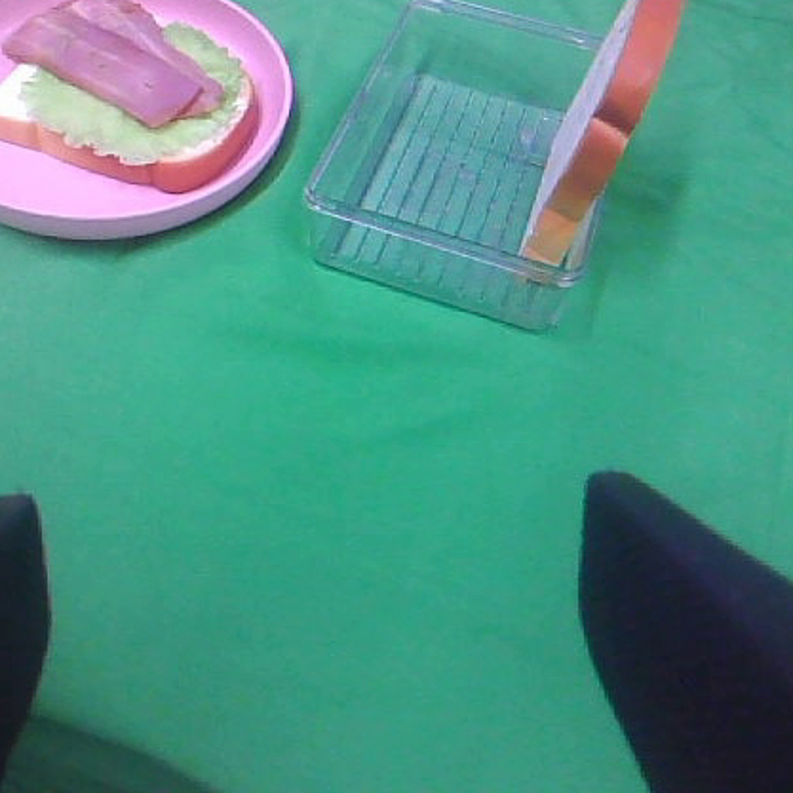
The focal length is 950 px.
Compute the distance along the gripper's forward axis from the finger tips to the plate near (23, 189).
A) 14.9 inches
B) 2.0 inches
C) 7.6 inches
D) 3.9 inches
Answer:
A) 14.9 inches
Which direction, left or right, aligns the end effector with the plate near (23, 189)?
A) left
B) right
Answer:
A) left
